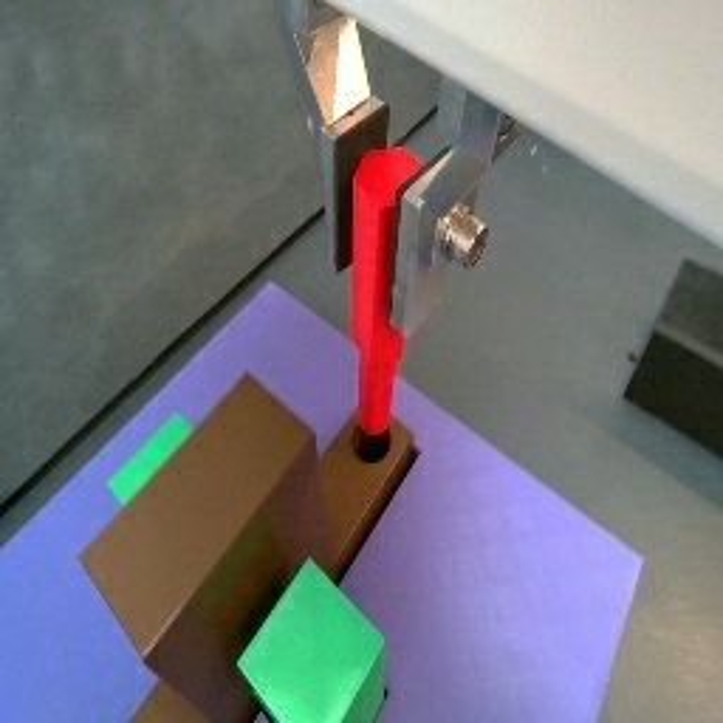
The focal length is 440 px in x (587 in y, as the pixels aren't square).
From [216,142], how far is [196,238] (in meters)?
0.064

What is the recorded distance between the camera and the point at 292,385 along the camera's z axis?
0.245m

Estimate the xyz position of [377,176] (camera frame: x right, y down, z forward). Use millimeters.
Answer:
(7, -41, 130)

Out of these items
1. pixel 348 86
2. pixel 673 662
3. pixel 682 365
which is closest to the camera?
pixel 348 86

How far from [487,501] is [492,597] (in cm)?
3.3

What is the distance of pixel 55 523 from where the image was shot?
20.8cm

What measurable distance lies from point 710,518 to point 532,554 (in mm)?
140

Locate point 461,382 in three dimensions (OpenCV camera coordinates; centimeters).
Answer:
(7.6, 0.9, 30.9)

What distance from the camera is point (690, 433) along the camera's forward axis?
0.902 feet

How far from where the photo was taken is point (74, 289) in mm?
299

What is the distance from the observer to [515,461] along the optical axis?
0.905ft

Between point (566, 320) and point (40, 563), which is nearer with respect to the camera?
point (40, 563)

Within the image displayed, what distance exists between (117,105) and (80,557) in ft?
0.958

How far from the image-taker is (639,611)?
0.227m

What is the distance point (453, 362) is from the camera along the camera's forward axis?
1.045 feet

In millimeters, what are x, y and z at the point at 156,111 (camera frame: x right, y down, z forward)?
(-150, -145, 336)

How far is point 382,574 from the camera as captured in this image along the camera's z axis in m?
0.189

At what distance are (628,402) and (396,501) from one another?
188 mm

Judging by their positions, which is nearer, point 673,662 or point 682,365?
point 673,662

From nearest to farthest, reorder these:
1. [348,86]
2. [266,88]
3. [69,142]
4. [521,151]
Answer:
[348,86]
[69,142]
[266,88]
[521,151]

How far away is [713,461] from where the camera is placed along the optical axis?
268 mm

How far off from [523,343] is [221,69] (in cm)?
29.5

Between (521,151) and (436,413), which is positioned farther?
(521,151)
